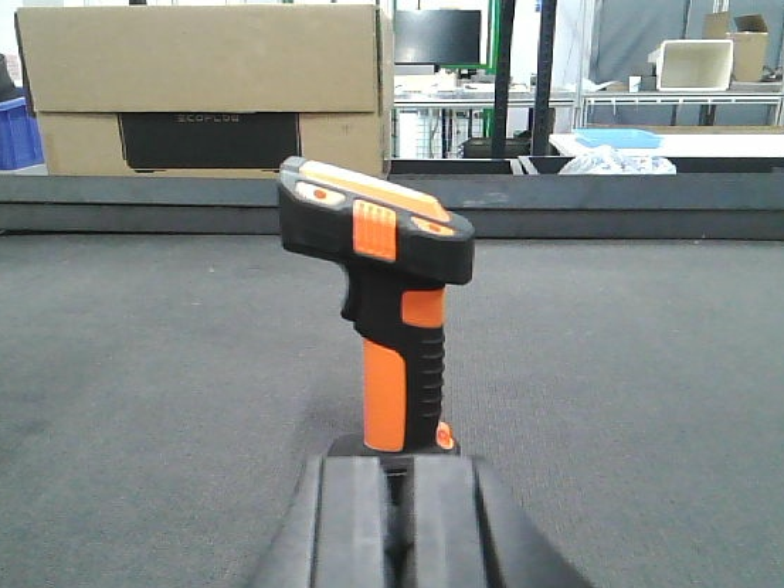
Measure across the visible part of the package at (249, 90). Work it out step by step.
Real size ≈ 48.4 cm
Edge pixels: (29, 93), (389, 89)
Size in pixels = √((389 - 29)² + (93 - 89)²) = 360 px
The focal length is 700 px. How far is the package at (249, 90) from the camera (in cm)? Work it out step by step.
Distance from the camera = focal length · real size / size in pixels = 700 · 48.4 / 360 = 94.1 cm
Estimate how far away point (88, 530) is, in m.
0.38
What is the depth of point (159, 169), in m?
1.00
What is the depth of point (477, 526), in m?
0.10
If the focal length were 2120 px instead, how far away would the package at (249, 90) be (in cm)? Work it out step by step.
Distance from the camera = focal length · real size / size in pixels = 2120 · 48.4 / 360 = 285.0 cm
